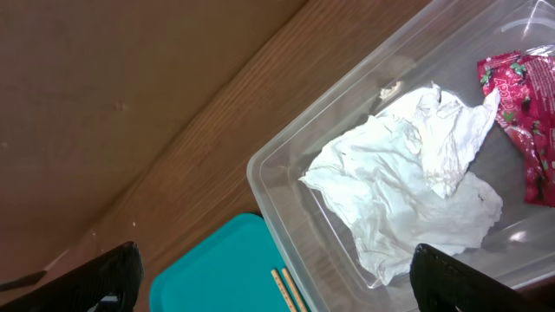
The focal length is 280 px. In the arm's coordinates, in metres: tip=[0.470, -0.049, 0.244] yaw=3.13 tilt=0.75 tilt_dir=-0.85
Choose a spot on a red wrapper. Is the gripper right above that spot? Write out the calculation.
Red wrapper: pixel (515, 73)
Spot straight below the gripper: (393, 209)
Gap right in the picture ≈ 0.105 m
Gap up in the picture ≈ 0.124 m
Picture right, in the arm's axes = (cos(yaw), sin(yaw)) = (cos(3.13), sin(3.13)) = (-1.000, 0.012)
Picture up, in the arm's axes = (-sin(yaw), cos(yaw)) = (-0.012, -1.000)
Move = gap right · picture right + gap up · picture up = 0.105 · (-1.000, 0.012) + 0.124 · (-0.012, -1.000) = (-0.106, -0.123) m
Goal = tip + move = (0.470, -0.049) + (-0.106, -0.123) = (0.364, -0.172) m
Length of the move = √((-0.106)² + (-0.123)²) = 0.162 m
Lined up (within 0.02 m)? 0.162 ≥ 0.02, so no
